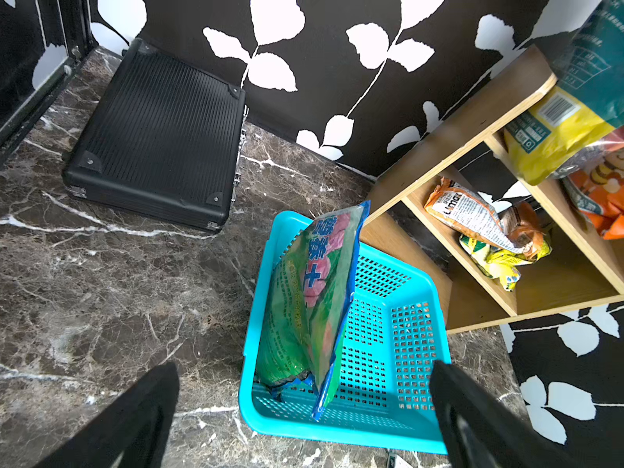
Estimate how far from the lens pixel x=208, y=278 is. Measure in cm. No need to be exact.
40 cm

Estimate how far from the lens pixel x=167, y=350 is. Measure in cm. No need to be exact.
33 cm

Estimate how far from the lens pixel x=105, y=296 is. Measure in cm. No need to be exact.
32 cm

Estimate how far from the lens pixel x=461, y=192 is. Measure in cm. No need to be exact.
48 cm

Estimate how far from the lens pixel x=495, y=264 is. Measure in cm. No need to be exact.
46 cm

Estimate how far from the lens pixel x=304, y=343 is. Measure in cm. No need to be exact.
26 cm

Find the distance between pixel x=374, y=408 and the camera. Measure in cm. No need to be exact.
46 cm

